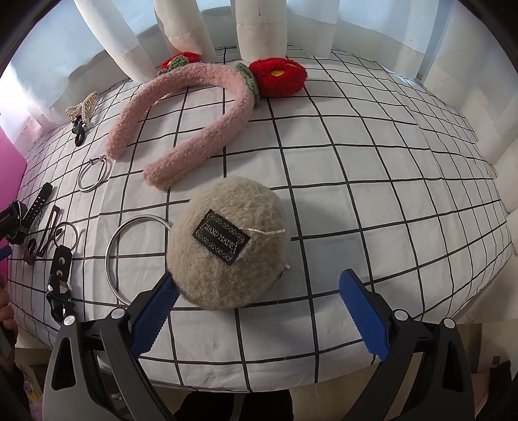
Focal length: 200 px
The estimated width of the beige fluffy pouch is 0.068 m.
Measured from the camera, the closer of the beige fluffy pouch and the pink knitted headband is the beige fluffy pouch.
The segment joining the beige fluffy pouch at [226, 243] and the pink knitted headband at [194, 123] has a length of 0.147 m.
